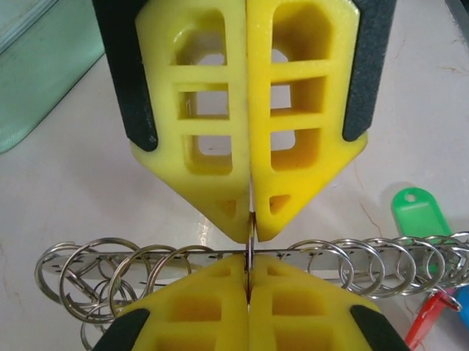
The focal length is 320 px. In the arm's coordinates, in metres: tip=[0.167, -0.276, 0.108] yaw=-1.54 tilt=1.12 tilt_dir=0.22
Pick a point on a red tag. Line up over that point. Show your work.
Red tag: pixel (441, 300)
Where the gripper would land: (317, 323)
Offset right in the image ≈ 0.059 m
Offset up in the image ≈ 0.005 m
Image right, in the arm's axes = (cos(yaw), sin(yaw)) = (cos(-1.54), sin(-1.54)) = (0.031, -1.000)
Image up, in the arm's axes = (-sin(yaw), cos(yaw)) = (1.000, 0.031)
Move = offset right × image right + offset up × image up = 0.059 × (0.031, -1.000) + 0.005 × (1.000, 0.031) = (0.007, -0.059) m
Target = tip + move = (0.167, -0.276) + (0.007, -0.059) = (0.174, -0.335) m
Length of the move = √(0.007² + (-0.059)²) = 0.059 m
Lined up before moving (within 0.02 m)? 0.059 ≥ 0.02, so no
